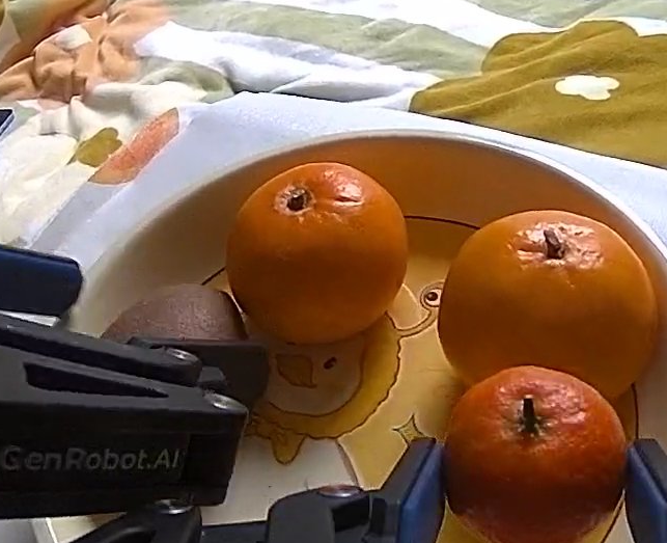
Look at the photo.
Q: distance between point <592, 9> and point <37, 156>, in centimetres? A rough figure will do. Approximately 58cm
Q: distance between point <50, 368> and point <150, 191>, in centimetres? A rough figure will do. Approximately 22cm
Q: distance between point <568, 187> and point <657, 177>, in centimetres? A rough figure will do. Approximately 8cm
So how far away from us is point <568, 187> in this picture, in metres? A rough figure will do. Approximately 0.24m
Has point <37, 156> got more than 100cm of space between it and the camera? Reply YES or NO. NO
